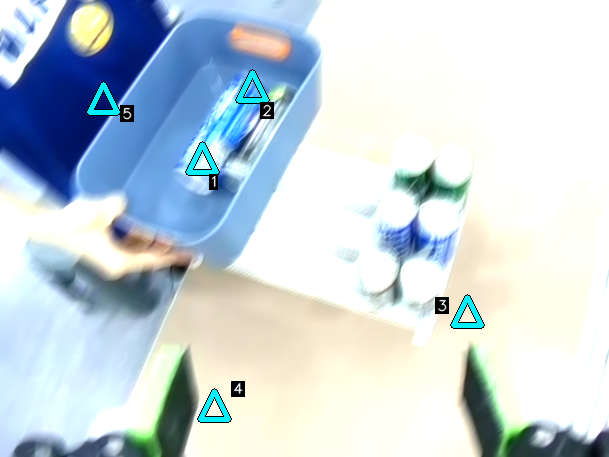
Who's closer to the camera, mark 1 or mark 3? mark 1
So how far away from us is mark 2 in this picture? about 57.2 cm
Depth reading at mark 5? about 64.3 cm
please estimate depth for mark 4 about 70.5 cm
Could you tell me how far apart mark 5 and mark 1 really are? about 21.5 cm
